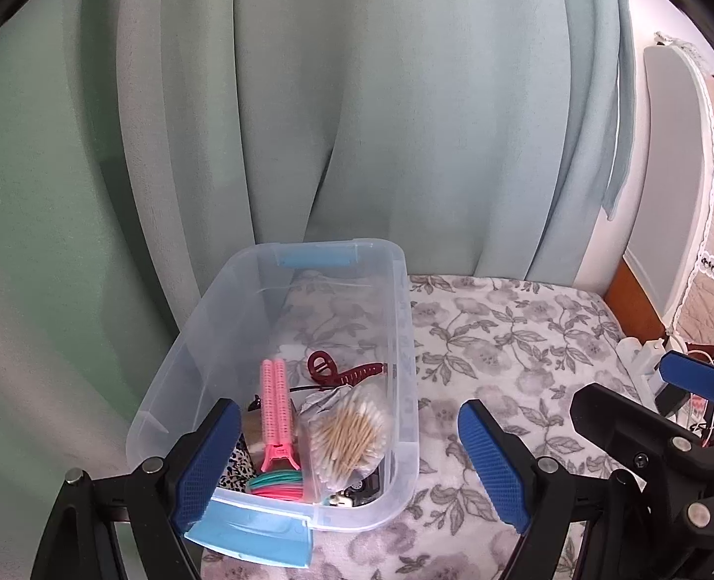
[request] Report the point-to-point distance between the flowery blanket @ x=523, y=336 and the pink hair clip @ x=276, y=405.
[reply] About 0.387 metres
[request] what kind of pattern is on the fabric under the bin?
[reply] grey flowers and leaves
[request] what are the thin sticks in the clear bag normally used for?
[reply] cleaning ears or dabbing on makeup
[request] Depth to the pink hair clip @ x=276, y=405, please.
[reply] About 0.249 metres
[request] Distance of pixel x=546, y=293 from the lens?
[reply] About 0.516 metres
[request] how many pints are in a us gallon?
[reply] 8 pints
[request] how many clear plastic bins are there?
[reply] there's one clear plastic bin.
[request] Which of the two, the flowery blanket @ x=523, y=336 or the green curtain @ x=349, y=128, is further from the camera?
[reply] The flowery blanket
